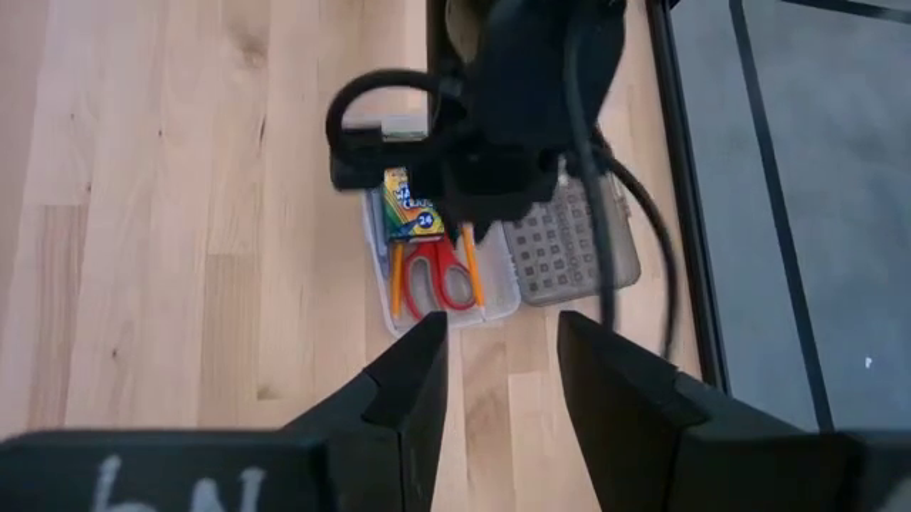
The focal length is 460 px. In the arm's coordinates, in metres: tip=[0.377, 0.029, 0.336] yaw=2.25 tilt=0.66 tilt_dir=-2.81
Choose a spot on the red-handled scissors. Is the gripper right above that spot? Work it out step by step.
Red-handled scissors: at (437, 283)
Spot straight below the gripper: (369, 365)
Offset right in the picture ~ 0.065 m
Offset up in the picture ~ 0.082 m
Picture right, in the arm's axes = (cos(yaw), sin(yaw)) = (cos(2.25), sin(2.25)) = (-0.628, 0.778)
Picture up, in the arm's axes = (-sin(yaw), cos(yaw)) = (-0.778, -0.628)
Move = offset right * picture right + offset up * picture up = 0.065 * (-0.628, 0.778) + 0.082 * (-0.778, -0.628) = (-0.105, -0.001) m
Goal = tip + move = (0.377, 0.029) + (-0.105, -0.001) = (0.272, 0.028) m
Distance to move = sqrt((-0.105)**2 + (-0.001)**2) = 0.105 m
Lined up (within 0.02 m)? 0.105 >= 0.02, so no
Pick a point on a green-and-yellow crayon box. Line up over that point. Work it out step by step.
Green-and-yellow crayon box: at (413, 218)
Spot straight below the gripper: (369, 365)
Offset right in the picture ~ 0.031 m
Offset up in the picture ~ 0.134 m
Picture right, in the arm's axes = (cos(yaw), sin(yaw)) = (cos(2.25), sin(2.25)) = (-0.628, 0.778)
Picture up, in the arm's axes = (-sin(yaw), cos(yaw)) = (-0.778, -0.628)
Move = offset right * picture right + offset up * picture up = 0.031 * (-0.628, 0.778) + 0.134 * (-0.778, -0.628) = (-0.124, -0.060) m
Goal = tip + move = (0.377, 0.029) + (-0.124, -0.060) = (0.253, -0.031) m
Distance to move = sqrt((-0.124)**2 + (-0.060)**2) = 0.138 m
Lined up before moving (within 0.02 m)? 0.138 >= 0.02, so no
